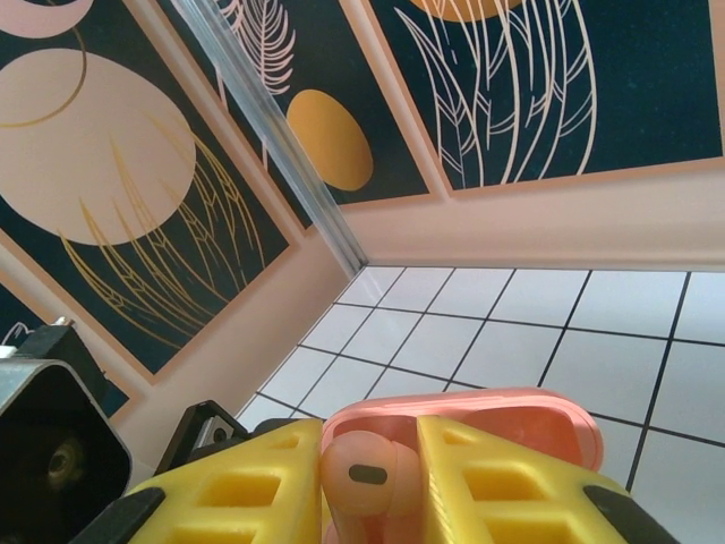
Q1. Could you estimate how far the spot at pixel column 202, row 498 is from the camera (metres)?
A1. Estimated at 0.064 m.

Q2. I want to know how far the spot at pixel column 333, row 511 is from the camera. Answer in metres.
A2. About 0.089 m.

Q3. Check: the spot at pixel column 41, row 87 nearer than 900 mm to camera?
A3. yes

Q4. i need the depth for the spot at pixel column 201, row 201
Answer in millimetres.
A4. The depth is 694 mm.

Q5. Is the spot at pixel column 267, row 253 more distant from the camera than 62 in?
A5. no

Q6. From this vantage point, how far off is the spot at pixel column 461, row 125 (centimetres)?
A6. It's about 56.1 cm away.

